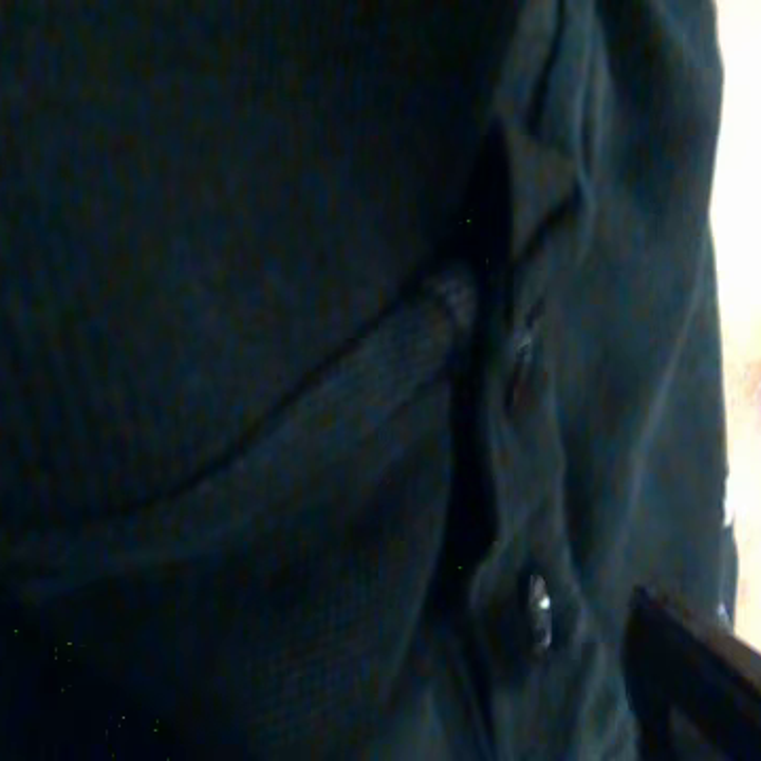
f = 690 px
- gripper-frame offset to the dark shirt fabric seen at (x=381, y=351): right 0.1 centimetres; up 2.5 centimetres; forward 3.8 centimetres
